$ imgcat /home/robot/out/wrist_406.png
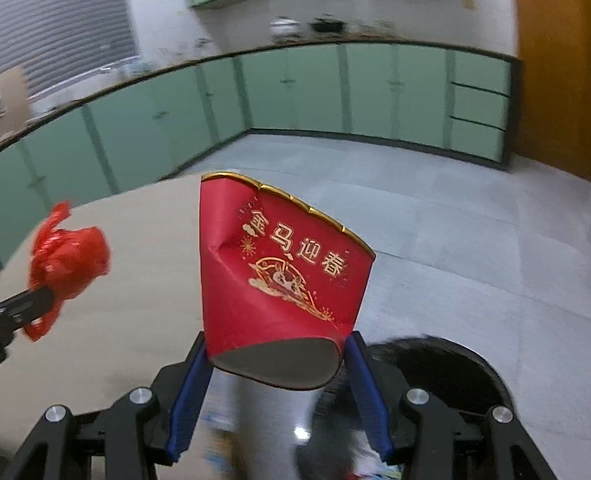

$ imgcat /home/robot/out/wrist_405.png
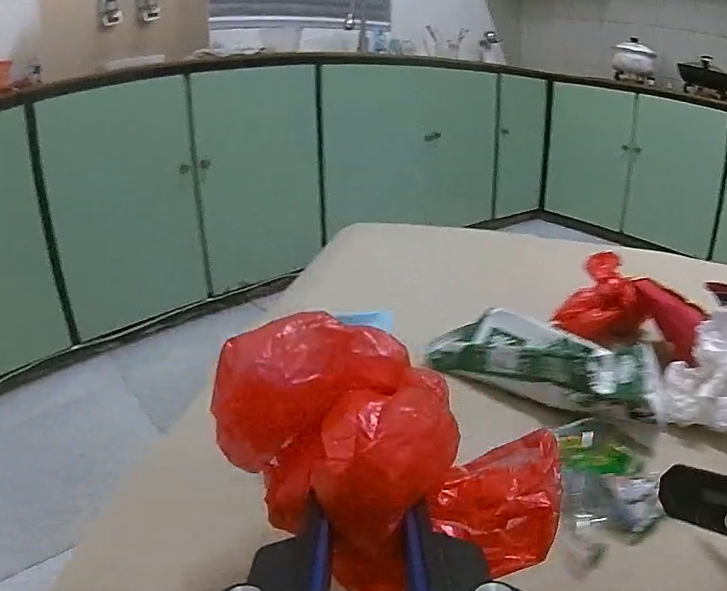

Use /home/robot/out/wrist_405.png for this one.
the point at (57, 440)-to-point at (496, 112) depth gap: 1.1 metres
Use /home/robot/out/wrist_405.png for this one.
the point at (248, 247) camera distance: 1.6 metres
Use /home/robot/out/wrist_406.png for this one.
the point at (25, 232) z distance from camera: 1.2 metres
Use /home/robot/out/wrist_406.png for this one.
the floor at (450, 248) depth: 1.1 metres
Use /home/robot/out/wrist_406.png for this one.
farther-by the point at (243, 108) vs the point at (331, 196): 0.9 metres
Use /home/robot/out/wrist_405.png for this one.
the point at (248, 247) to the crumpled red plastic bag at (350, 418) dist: 1.5 metres
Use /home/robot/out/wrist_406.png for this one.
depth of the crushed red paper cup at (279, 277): 0.1 metres
